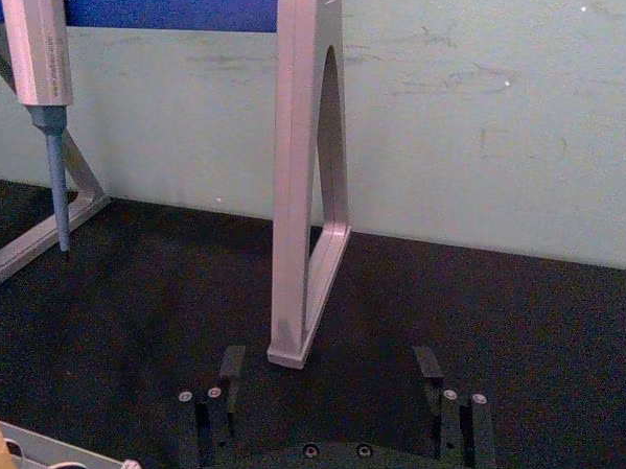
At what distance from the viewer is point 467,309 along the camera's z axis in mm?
328

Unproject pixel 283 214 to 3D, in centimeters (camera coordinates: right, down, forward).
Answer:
(-1.7, -1.2, 24.7)

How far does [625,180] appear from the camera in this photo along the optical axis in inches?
13.14

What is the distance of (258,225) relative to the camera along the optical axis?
431 mm

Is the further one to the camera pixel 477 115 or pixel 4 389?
pixel 477 115

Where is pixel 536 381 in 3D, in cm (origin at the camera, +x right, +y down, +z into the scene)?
(14.9, 9.8, 27.4)

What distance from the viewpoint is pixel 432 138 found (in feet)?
1.161

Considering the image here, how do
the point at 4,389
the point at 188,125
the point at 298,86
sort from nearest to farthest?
the point at 298,86
the point at 4,389
the point at 188,125

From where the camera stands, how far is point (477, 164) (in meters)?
0.357

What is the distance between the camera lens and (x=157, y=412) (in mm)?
260

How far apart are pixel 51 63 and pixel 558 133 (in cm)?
36.1

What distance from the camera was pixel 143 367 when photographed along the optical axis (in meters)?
0.287

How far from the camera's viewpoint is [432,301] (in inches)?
13.23

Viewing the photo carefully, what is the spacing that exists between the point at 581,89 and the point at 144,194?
1.437ft

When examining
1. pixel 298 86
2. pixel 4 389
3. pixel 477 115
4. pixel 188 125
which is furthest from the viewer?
pixel 188 125

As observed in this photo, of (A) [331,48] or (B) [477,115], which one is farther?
(B) [477,115]

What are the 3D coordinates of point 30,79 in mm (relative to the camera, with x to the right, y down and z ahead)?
(-161, -89, 231)

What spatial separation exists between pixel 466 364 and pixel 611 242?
195mm

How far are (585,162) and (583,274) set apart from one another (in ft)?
0.325

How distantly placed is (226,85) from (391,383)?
0.292 m

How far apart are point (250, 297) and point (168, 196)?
195 mm

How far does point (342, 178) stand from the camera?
13.66 inches

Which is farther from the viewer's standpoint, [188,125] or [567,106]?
[188,125]
